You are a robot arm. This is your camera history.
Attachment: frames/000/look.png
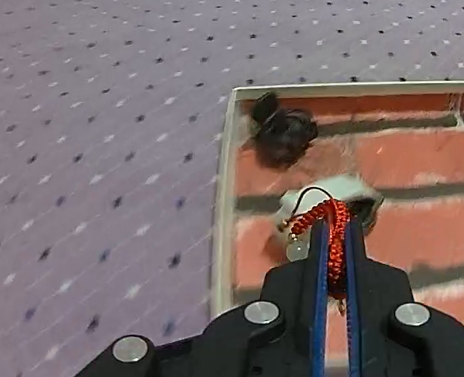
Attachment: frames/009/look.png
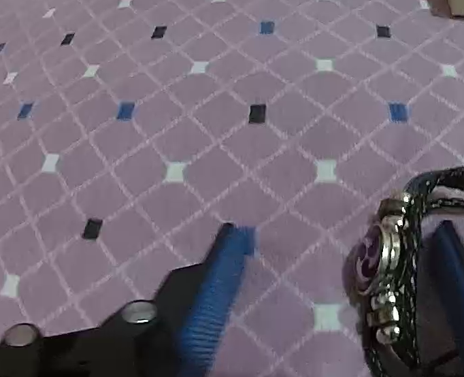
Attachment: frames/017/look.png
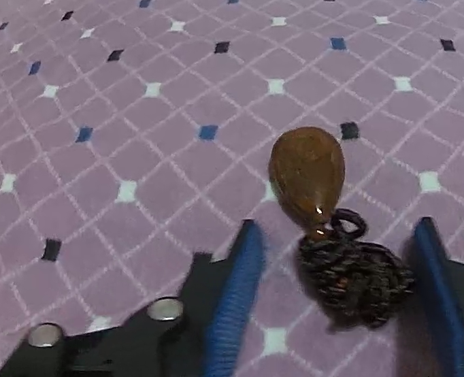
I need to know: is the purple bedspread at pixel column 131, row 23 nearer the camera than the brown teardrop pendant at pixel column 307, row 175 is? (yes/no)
No.
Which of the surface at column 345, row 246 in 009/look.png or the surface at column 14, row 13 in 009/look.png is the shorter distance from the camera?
surface at column 345, row 246 in 009/look.png
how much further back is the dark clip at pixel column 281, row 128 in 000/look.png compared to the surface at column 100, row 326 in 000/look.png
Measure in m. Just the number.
0.062
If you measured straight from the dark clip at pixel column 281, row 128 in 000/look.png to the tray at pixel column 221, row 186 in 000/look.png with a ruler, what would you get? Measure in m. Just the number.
0.070
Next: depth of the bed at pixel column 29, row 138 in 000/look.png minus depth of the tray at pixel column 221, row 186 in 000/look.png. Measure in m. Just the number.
0.104
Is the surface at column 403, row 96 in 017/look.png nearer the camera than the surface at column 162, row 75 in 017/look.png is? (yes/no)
Yes.
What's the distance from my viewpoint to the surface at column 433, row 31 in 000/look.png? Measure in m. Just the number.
0.462
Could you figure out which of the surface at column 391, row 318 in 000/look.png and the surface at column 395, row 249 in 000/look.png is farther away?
surface at column 395, row 249 in 000/look.png
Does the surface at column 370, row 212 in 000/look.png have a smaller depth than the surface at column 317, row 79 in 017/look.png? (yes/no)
No.
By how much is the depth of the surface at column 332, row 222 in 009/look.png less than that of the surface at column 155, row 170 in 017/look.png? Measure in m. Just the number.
0.022
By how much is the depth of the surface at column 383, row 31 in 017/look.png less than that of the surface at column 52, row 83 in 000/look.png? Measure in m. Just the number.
0.279
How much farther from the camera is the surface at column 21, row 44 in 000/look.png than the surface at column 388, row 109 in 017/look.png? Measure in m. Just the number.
0.395
